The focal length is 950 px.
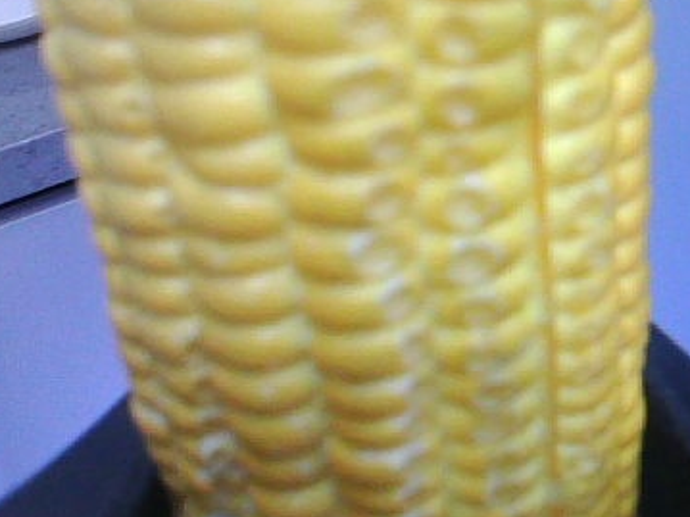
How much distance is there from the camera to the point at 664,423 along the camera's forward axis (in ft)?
0.295

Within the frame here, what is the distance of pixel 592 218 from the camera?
0.079m

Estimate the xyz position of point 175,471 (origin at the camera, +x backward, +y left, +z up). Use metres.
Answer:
(-0.092, 0.015, -0.019)

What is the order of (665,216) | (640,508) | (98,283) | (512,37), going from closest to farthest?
(512,37) < (640,508) < (98,283) < (665,216)

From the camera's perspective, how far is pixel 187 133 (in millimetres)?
73

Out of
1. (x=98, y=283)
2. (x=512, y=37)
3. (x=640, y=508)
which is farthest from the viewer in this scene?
(x=98, y=283)

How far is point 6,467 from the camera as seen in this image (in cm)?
84.1

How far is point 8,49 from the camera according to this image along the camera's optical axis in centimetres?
69.8

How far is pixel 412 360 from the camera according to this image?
80mm

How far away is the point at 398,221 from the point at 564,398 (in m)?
0.024

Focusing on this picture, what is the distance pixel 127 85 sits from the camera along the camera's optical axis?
0.240 ft

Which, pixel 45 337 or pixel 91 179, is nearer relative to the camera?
pixel 91 179

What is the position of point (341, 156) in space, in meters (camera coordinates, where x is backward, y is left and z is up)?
(-0.071, 0.000, 0.008)

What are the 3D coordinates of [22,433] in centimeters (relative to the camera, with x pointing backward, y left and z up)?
(-82.1, 26.1, -14.0)

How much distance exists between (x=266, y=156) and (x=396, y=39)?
0.044 feet

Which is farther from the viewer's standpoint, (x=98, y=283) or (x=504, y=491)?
(x=98, y=283)

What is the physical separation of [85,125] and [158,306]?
16mm

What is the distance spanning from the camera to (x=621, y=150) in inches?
3.17

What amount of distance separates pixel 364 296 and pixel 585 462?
0.029m

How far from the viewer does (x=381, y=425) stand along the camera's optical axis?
83 mm

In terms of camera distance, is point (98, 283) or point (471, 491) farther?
point (98, 283)

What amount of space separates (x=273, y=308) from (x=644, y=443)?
4.1 cm
